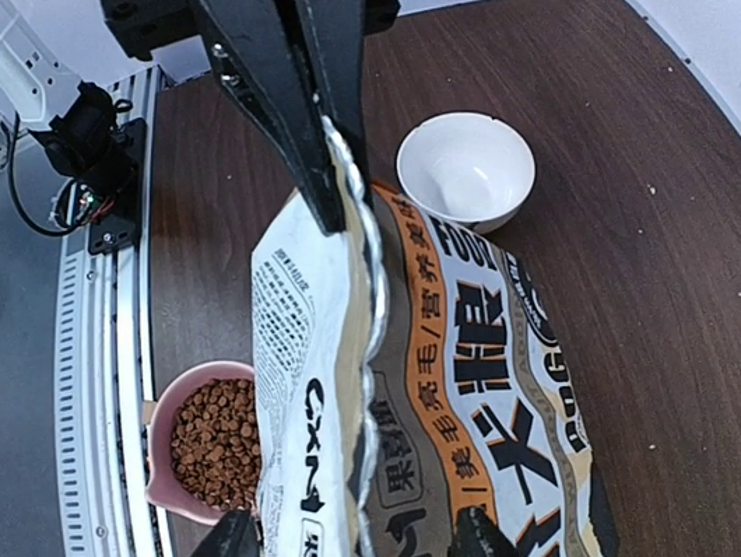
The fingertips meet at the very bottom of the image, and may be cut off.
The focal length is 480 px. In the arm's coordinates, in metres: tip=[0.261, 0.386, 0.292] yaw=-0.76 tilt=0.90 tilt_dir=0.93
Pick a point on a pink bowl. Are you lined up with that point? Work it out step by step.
Pink bowl: pixel (165, 493)
Going straight down, the gripper lands at: (352, 530)
Gap right in the picture ≈ -0.175 m
Gap up in the picture ≈ 0.007 m
Picture right, in the arm's axes = (cos(yaw), sin(yaw)) = (cos(-0.76), sin(-0.76)) = (0.725, -0.689)
Picture up, in the arm's axes = (-sin(yaw), cos(yaw)) = (0.689, 0.725)
Move = gap right × picture right + gap up × picture up = -0.175 × (0.725, -0.689) + 0.007 × (0.689, 0.725) = (-0.122, 0.126) m
Target = tip + move = (0.261, 0.386) + (-0.122, 0.126) = (0.139, 0.512) m
Distance to move = √((-0.122)² + 0.126²) = 0.175 m
Lined up (within 0.02 m)? 0.175 ≥ 0.02, so no
